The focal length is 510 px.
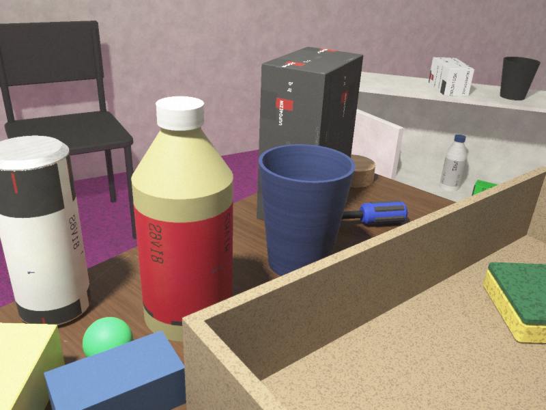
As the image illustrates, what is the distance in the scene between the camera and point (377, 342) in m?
0.379

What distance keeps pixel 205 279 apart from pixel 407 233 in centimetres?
15.2

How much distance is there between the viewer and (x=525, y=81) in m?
1.274

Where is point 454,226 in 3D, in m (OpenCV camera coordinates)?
(0.150, 0.018, 0.425)

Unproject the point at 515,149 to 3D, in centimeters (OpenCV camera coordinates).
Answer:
(70.2, -16.1, 148.6)

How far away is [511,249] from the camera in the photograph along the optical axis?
1.655 feet

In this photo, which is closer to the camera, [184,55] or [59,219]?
[59,219]

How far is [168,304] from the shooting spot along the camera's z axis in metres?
0.361

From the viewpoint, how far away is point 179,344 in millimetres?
373

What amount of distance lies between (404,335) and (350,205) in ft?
0.706

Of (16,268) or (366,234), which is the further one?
(366,234)

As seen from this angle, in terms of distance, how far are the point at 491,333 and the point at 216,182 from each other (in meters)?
0.241

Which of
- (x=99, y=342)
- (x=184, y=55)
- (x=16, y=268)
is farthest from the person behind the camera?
(x=184, y=55)

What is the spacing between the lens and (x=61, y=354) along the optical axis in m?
0.341

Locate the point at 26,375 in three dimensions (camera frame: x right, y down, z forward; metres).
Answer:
(-0.141, 0.097, 0.293)

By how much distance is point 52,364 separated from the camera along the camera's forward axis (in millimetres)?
328

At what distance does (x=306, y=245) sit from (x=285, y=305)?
106 millimetres

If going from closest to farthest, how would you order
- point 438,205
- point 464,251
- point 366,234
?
point 464,251 < point 366,234 < point 438,205

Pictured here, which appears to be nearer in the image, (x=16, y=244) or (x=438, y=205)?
(x=16, y=244)

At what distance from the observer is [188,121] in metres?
0.319

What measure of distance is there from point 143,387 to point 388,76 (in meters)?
1.328

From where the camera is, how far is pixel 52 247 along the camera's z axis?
351 mm

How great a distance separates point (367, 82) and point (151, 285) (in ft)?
3.812
